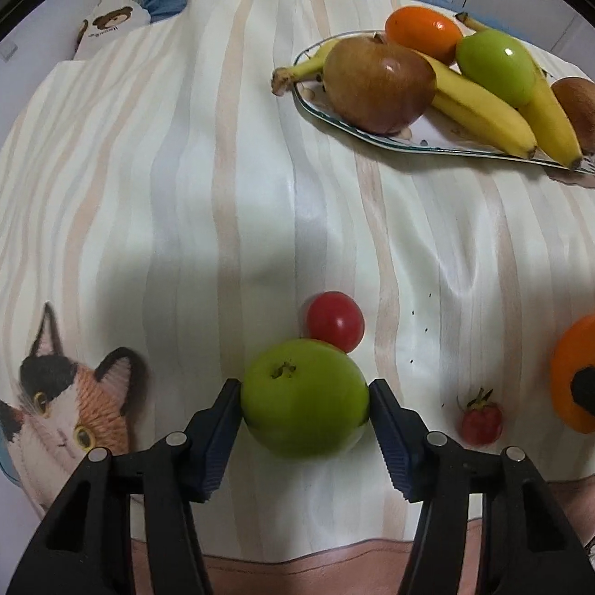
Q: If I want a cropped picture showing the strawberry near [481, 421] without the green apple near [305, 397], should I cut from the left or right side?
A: Left
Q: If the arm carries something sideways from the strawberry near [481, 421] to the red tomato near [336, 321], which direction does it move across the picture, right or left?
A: Left
